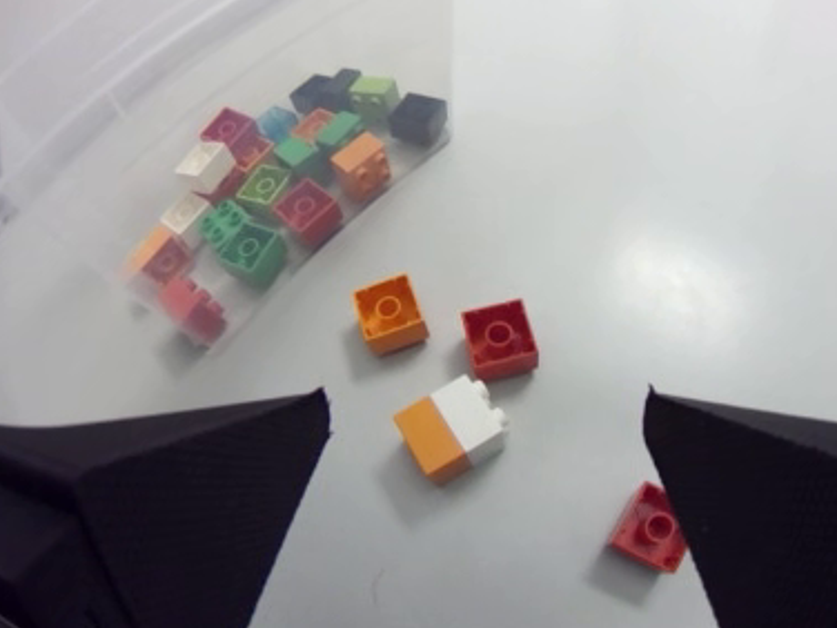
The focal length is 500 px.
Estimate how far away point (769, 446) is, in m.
0.061
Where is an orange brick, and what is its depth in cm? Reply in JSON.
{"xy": [388, 312], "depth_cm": 26.6}
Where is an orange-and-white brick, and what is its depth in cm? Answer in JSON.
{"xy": [450, 430], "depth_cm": 20.9}
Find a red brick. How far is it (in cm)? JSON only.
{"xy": [499, 335], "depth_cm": 25.0}
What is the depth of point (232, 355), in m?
0.273
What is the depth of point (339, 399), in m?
0.253
